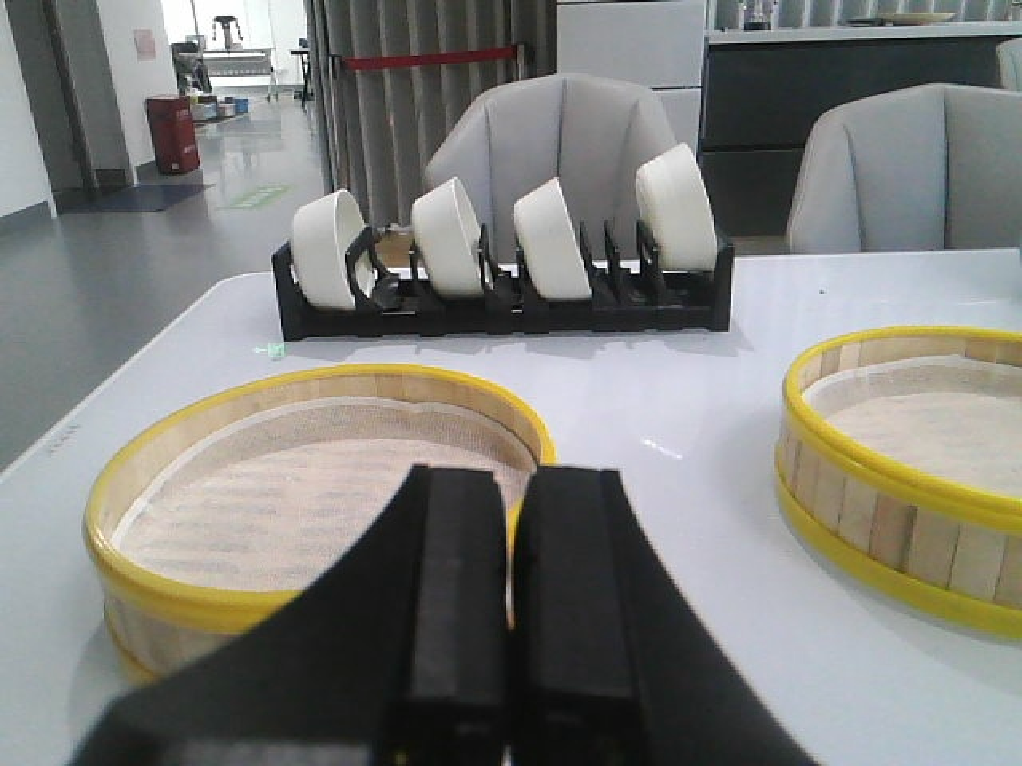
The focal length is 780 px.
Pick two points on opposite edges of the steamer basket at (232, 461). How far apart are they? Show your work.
Real size ≈ 21.7 cm
Edges: (100, 572), (514, 396)
Size in pixels = √((514 - 100)² + (572 - 396)²) = 450 px
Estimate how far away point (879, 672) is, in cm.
33.3
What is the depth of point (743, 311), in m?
0.74
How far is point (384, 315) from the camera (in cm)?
70.3
